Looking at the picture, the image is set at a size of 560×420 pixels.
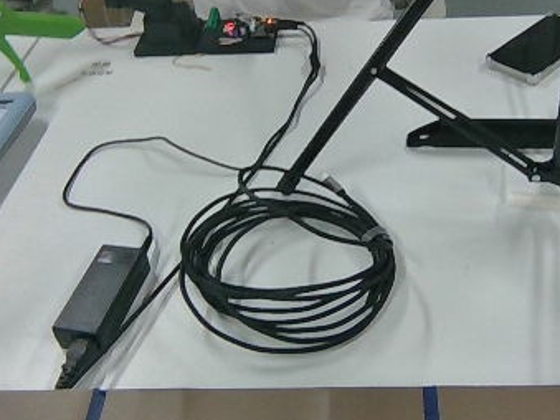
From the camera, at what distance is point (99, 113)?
997 mm

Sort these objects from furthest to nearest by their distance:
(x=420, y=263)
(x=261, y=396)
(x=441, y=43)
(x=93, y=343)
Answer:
(x=441, y=43) > (x=420, y=263) > (x=93, y=343) > (x=261, y=396)

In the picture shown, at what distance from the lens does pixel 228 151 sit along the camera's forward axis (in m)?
0.908

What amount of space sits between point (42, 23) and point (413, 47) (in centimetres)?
49.6

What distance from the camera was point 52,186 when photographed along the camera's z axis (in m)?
0.895

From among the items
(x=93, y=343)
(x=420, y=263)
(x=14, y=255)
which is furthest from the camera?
(x=14, y=255)

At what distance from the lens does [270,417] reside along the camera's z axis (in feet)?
1.793

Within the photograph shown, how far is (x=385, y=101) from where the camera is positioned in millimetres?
949

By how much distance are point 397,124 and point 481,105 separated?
109mm

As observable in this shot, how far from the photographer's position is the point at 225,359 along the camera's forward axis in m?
0.685

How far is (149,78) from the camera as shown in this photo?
1.048 meters

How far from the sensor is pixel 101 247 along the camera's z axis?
0.764 meters

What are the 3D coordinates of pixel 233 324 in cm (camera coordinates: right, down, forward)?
(-4.1, 10.3, 70.7)

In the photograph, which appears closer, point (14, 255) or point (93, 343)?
point (93, 343)

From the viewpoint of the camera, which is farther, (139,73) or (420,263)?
(139,73)

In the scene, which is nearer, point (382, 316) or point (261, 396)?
point (261, 396)

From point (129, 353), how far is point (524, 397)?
34.8 centimetres

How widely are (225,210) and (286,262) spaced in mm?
89

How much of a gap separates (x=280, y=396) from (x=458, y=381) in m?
0.168

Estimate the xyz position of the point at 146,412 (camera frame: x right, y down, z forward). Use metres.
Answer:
(-0.093, 0.142, 0.564)

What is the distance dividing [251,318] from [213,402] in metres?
0.140

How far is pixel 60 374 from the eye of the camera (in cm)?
69.1

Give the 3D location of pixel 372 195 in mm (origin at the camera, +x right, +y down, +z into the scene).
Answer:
(99, -15, 819)
